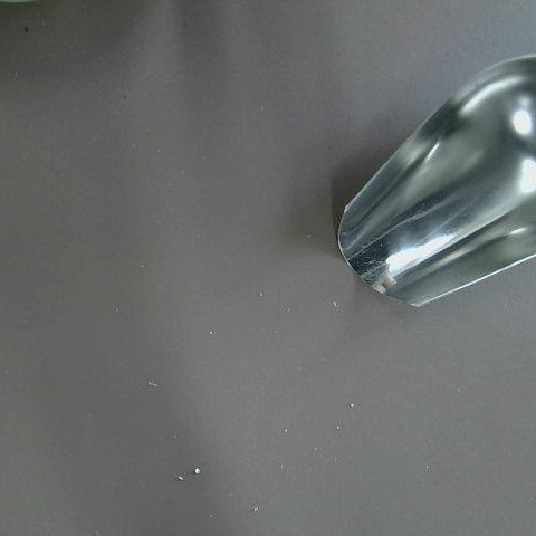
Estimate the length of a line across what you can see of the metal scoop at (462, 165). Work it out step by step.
Physical span ≈ 9.7 cm
Endpoints: (437, 110), (508, 267)
Span in pixels = √((508 − 437)² + (267 − 110)²) = 172 px
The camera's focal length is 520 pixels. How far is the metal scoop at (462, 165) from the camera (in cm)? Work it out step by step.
Distance = focal length × physical span ÷ span in pixels = 520 × 9.7 ÷ 172 = 29.3 cm
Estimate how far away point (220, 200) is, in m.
0.298
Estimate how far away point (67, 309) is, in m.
0.305
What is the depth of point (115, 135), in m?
0.294
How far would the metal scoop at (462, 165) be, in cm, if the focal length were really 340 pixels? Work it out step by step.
Distance = focal length × physical span ÷ span in pixels = 340 × 9.7 ÷ 172 = 19.2 cm
